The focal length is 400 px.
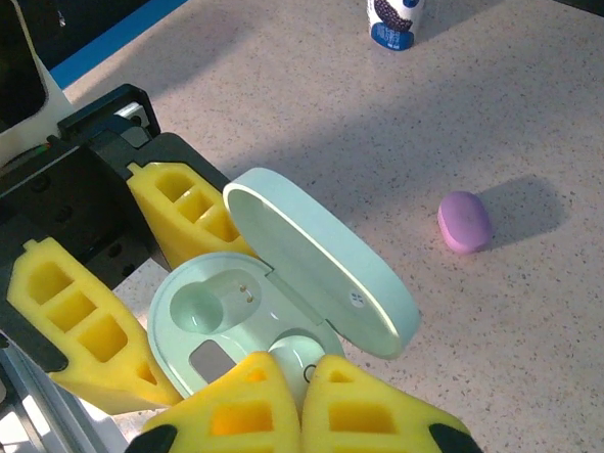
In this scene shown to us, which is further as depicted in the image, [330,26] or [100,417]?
[330,26]

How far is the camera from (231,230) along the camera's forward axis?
0.134 m

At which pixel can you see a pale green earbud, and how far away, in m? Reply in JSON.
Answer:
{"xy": [295, 356], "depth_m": 0.088}

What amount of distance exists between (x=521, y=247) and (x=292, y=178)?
23.8 centimetres

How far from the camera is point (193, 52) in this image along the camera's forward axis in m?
0.569

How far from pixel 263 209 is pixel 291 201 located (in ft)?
0.046

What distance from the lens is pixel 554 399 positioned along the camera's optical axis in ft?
1.023

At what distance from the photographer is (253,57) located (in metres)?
0.546

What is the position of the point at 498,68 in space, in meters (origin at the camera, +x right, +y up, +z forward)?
(0.234, 0.189, 0.480)

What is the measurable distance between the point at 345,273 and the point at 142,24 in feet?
2.261

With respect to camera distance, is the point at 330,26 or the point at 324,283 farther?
the point at 330,26

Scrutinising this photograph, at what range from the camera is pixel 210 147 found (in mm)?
481

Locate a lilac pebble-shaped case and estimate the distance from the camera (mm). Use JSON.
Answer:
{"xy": [465, 221], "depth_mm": 364}

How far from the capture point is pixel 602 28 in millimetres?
488

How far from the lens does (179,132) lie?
0.499 meters

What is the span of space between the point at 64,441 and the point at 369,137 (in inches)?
16.60

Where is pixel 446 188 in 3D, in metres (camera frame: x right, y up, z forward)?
(0.148, 0.039, 0.412)

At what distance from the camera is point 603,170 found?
399 mm

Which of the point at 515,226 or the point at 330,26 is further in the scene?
the point at 330,26
